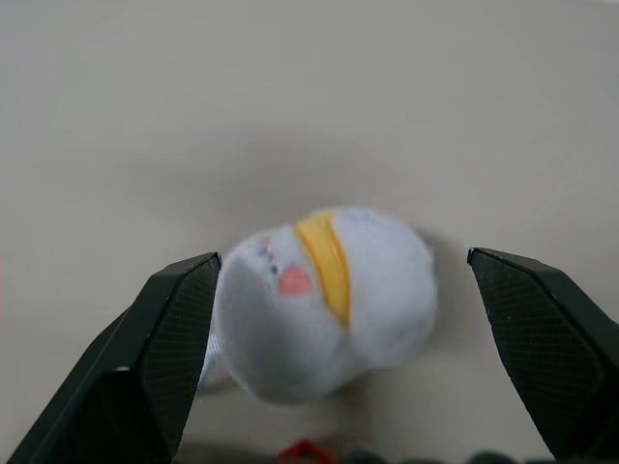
**Question:** I'm checking: the white-yellow charm seen at (324, 300) further than 23 centimetres from the camera? True or false?
**Answer:** False

**Question:** Length of the straight line joining the spot at (343, 273) and the white-yellow charm seen at (324, 300), in cm?
**Answer:** 1.0 centimetres

**Question:** What distance separates the spot at (500, 353) from the camera, in cm?
**Answer:** 8.8 centimetres

**Question:** The spot at (343, 273): less than 20 centimetres from camera? True or false?
**Answer:** True

**Question:** What's the 3D distance the spot at (610, 326) to the spot at (500, 353), in cm?
**Answer:** 2.8 centimetres

